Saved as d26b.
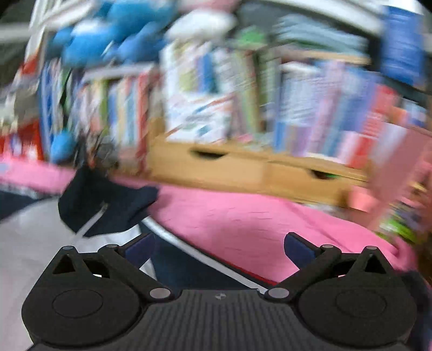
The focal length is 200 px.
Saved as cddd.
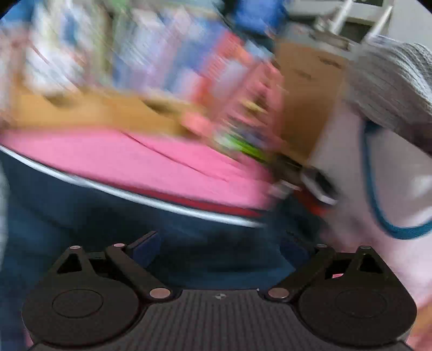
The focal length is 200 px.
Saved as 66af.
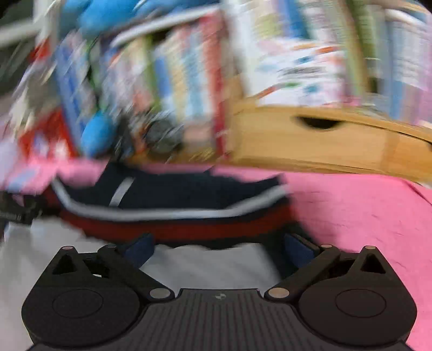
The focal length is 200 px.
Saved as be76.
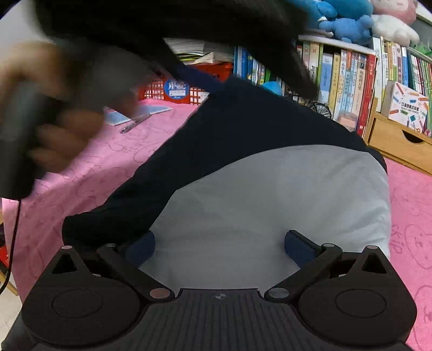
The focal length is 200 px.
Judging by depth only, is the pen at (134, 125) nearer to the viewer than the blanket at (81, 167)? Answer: No
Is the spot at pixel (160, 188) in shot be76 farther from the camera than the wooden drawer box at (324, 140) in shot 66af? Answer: No
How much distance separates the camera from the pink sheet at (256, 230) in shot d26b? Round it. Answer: ~30 cm
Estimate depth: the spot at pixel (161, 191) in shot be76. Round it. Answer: ~16 cm
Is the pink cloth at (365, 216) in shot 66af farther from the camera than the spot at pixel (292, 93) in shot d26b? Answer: No
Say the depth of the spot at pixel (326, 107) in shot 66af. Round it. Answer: ~23 cm
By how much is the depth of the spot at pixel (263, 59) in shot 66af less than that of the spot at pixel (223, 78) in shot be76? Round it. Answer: 26 cm
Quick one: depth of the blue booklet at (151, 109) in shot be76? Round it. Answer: ~53 cm
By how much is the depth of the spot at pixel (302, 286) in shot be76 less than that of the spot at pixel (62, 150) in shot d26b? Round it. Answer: 31 cm
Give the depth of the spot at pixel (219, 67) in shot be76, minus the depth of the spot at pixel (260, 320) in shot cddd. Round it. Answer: 41 cm
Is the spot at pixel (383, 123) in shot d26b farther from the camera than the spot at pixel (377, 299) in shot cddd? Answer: Yes
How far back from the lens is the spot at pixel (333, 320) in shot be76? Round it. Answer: ~4 cm
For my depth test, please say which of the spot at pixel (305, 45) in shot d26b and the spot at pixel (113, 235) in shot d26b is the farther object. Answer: The spot at pixel (305, 45) in shot d26b
